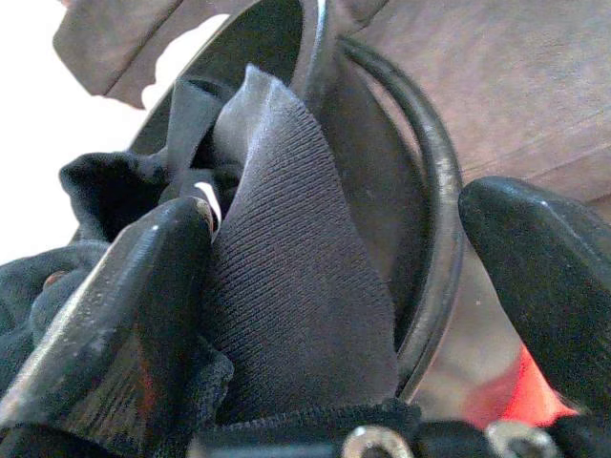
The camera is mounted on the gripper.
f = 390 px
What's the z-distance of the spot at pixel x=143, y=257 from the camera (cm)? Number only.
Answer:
6.5
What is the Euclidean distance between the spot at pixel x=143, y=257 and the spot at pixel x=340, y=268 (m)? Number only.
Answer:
0.049
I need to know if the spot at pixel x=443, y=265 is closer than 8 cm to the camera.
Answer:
No.
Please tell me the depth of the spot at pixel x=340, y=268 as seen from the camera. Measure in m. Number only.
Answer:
0.098
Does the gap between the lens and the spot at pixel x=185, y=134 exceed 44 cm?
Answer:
No.
